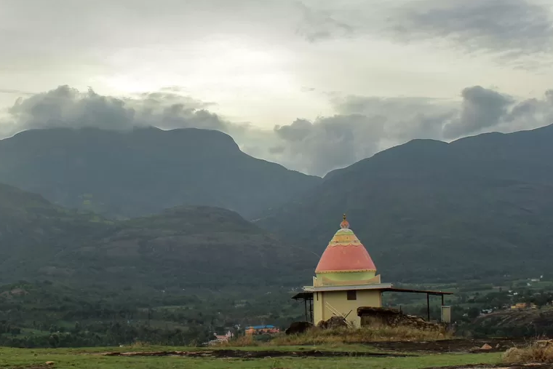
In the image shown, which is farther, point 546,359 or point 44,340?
point 44,340

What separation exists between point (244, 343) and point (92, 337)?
35.1m

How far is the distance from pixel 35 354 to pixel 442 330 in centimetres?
1742

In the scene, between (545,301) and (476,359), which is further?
(545,301)

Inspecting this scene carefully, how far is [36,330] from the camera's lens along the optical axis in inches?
2954

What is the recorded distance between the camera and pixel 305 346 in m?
27.7

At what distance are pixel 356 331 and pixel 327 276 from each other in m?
5.67

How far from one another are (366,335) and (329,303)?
5797 mm

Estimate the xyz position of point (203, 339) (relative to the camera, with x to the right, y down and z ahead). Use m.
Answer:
(-5.26, 11.13, 60.38)

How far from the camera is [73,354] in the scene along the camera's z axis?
22743 millimetres

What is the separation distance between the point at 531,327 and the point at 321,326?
1372 cm

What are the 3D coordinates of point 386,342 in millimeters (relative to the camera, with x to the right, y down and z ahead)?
(3719, 5427, 29598)

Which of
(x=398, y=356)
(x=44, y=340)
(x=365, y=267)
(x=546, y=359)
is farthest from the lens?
(x=44, y=340)

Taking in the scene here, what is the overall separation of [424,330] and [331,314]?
5.20m

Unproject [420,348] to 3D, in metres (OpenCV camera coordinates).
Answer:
(4.43, 5.08, 26.84)

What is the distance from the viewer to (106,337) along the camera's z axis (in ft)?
207

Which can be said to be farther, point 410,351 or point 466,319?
point 466,319

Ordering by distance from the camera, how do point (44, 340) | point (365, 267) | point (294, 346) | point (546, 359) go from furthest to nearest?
point (44, 340)
point (365, 267)
point (294, 346)
point (546, 359)

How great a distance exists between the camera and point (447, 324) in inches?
1508

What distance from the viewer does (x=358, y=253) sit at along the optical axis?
38.1 metres

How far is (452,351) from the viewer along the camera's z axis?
83.5 feet

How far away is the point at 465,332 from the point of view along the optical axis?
151ft

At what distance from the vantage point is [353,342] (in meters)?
30.2
